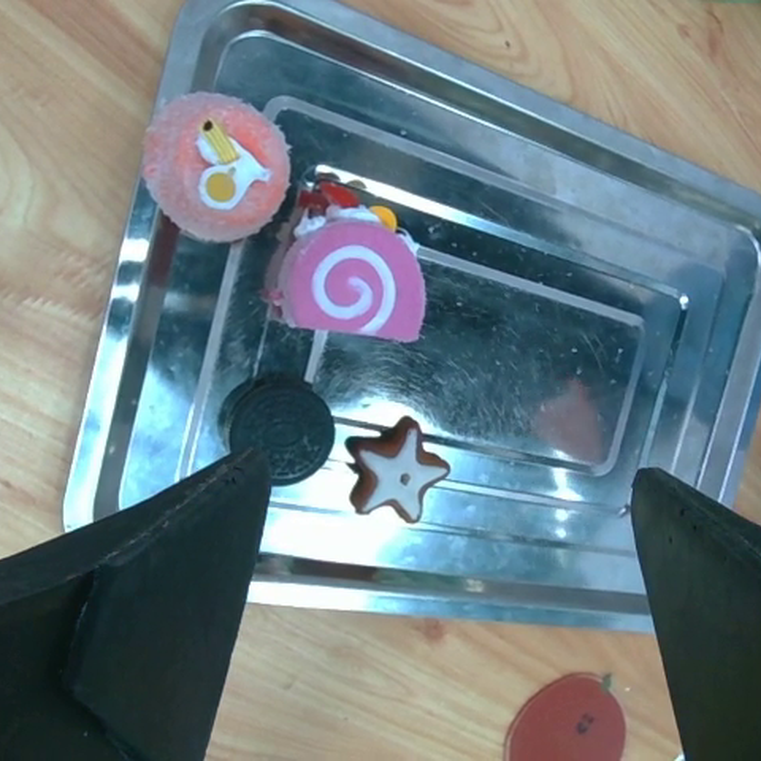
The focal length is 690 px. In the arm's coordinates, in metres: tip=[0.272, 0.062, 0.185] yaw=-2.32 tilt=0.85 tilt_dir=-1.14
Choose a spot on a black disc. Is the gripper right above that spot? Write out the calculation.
Black disc: at (278, 420)
Going straight down, the gripper lands at: (305, 390)
Offset right in the picture ≈ -0.012 m
Offset up in the picture ≈ -0.012 m
Picture right, in the arm's axes = (cos(yaw), sin(yaw)) = (cos(-2.32), sin(-2.32)) = (-0.681, -0.732)
Picture up, in the arm's axes = (-sin(yaw), cos(yaw)) = (0.732, -0.681)
Move = offset right × picture right + offset up × picture up = -0.012 × (-0.681, -0.732) + (-0.012) × (0.732, -0.681) = (-0.001, 0.017) m
Goal = tip + move = (0.272, 0.062) + (-0.001, 0.017) = (0.271, 0.079) m
Length of the move = √((-0.001)² + 0.017²) = 0.017 m
Lined up (within 0.02 m)? 0.017 < 0.02, so yes
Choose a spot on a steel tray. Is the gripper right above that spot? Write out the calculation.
Steel tray: at (609, 262)
Going straight down, the gripper lands at: (305, 390)
Offset right in the picture ≈ 0.163 m
Offset up in the picture ≈ 0.063 m
Picture right, in the arm's axes = (cos(yaw), sin(yaw)) = (cos(-2.32), sin(-2.32)) = (-0.681, -0.732)
Picture up, in the arm's axes = (-sin(yaw), cos(yaw)) = (0.732, -0.681)
Move = offset right × picture right + offset up × picture up = 0.163 × (-0.681, -0.732) + 0.063 × (0.732, -0.681) = (-0.065, -0.162) m
Goal = tip + move = (0.272, 0.062) + (-0.065, -0.162) = (0.207, -0.100) m
Length of the move = √((-0.065)² + (-0.162)²) = 0.175 m
Lined up (within 0.02 m)? 0.175 ≥ 0.02, so no
